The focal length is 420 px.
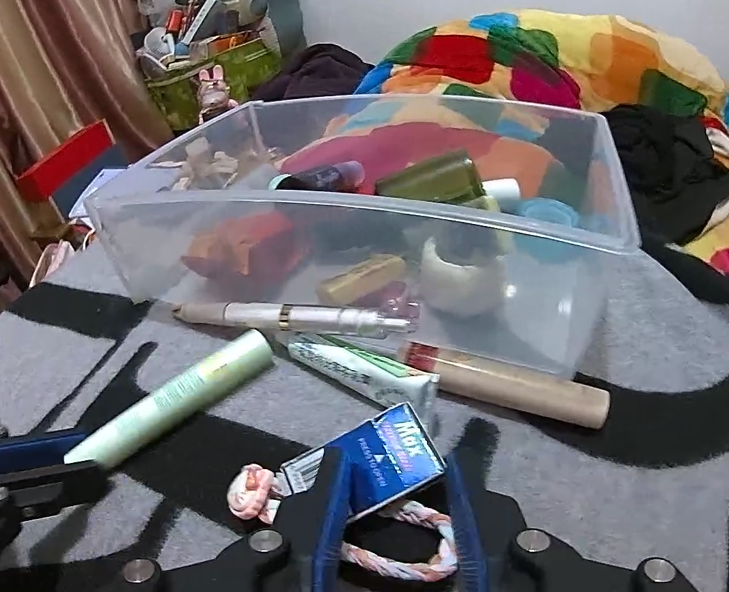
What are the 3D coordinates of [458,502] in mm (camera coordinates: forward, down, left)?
(87, 47, -21)

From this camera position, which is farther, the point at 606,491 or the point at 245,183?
the point at 245,183

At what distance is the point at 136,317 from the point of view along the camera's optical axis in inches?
9.05

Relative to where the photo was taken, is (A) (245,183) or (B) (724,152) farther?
(B) (724,152)

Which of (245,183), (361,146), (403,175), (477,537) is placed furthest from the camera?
(245,183)

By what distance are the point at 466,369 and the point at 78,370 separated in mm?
211

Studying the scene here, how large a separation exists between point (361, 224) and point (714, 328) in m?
0.178

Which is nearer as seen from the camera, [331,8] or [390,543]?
[390,543]

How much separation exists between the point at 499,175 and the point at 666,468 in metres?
0.202

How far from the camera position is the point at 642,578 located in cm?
5.2

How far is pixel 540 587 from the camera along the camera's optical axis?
57 millimetres

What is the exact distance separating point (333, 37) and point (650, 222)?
1663 mm

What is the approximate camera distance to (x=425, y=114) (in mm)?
254

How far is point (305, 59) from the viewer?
998 mm

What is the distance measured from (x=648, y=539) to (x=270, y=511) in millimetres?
126

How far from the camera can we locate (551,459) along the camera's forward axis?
130mm

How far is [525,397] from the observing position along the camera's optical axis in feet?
0.460

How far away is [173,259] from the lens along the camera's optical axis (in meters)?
0.198

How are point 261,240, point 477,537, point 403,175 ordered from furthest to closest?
point 403,175 → point 261,240 → point 477,537

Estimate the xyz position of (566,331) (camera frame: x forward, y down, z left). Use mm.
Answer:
(133, 11, -69)

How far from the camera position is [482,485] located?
90mm

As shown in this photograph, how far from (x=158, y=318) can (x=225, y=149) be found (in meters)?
0.138

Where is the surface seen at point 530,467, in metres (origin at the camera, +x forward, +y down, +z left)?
(0.130, 0.059, -0.058)
